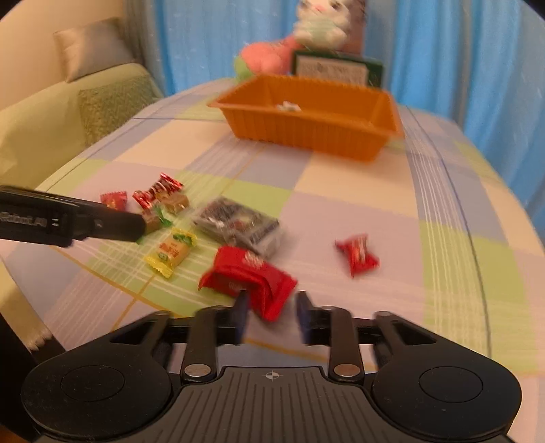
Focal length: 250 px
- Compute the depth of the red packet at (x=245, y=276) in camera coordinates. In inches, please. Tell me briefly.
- It's roughly 5.6 in from the lens.
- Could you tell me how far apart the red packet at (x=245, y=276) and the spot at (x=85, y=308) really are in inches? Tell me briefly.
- It's about 5.8 in.
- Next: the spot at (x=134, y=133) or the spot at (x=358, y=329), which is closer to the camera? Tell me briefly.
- Pretty sure it's the spot at (x=358, y=329).
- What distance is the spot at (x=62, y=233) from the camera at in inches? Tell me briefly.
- It's 3.7 in away.
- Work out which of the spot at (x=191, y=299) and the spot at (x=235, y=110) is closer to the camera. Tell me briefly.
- The closer one is the spot at (x=191, y=299).
